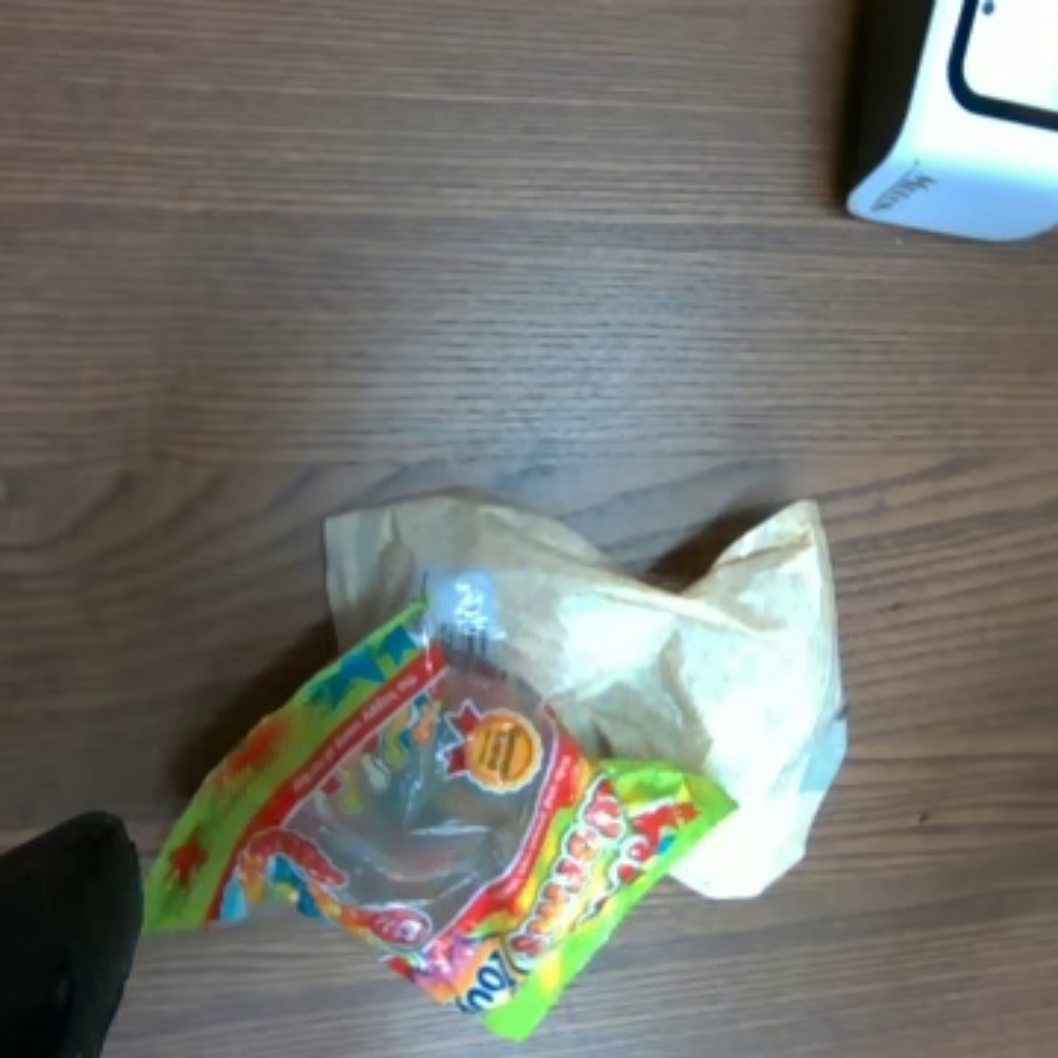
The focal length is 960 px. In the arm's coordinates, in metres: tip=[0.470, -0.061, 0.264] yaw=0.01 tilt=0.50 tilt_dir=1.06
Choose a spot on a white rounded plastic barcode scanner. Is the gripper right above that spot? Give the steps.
White rounded plastic barcode scanner: at (1006, 77)
Where the gripper would land: (446, 615)
Offset right in the picture: about 0.188 m
Offset up in the picture: about 0.185 m
Picture right, in the arm's axes = (cos(yaw), sin(yaw)) = (cos(0.01), sin(0.01)) = (1.000, 0.010)
Picture up, in the arm's axes = (-sin(yaw), cos(yaw)) = (-0.010, 1.000)
Move = offset right * picture right + offset up * picture up = 0.188 * (1.000, 0.010) + 0.185 * (-0.010, 1.000) = (0.186, 0.187) m
Goal = tip + move = (0.470, -0.061) + (0.186, 0.187) = (0.656, 0.126) m
Length of the move = sqrt(0.186^2 + 0.187^2) = 0.264 m
Lined up (within 0.02 m)? 0.264 >= 0.02, so no
